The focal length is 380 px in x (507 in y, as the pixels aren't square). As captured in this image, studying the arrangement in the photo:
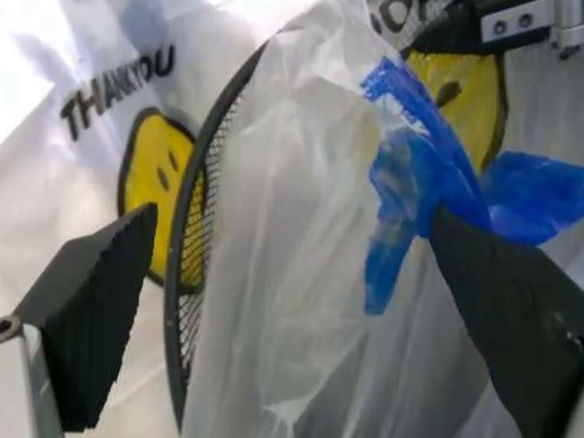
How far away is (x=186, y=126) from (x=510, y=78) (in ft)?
0.873

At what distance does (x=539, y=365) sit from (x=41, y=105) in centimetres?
27.7

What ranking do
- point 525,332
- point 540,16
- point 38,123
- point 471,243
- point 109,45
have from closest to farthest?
point 525,332, point 471,243, point 540,16, point 38,123, point 109,45

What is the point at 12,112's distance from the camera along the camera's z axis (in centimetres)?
23.0

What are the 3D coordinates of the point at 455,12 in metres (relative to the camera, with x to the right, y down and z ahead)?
(0.086, -0.083, 0.208)

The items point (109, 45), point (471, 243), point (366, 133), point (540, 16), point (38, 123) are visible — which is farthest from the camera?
point (109, 45)

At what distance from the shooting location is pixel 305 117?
162 millimetres

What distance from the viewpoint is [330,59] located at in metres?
0.169

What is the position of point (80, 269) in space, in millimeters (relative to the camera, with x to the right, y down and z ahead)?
(-51, 9, 86)

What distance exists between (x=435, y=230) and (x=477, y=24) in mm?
119

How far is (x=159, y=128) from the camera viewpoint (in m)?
0.310

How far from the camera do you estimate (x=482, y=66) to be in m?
0.217

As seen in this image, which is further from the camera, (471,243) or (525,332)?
(471,243)

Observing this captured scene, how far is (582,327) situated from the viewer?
8.2 centimetres

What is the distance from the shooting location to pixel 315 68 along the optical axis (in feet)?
0.545

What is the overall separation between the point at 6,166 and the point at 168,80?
0.147 m

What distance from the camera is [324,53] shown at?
17.3 cm

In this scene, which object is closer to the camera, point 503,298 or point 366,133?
point 503,298

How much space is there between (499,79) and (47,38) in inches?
10.75

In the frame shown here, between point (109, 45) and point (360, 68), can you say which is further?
point (109, 45)

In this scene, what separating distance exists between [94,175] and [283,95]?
0.510ft

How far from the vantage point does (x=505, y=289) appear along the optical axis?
3.85 inches

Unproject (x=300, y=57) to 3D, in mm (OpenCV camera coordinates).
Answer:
(3, -56, 174)
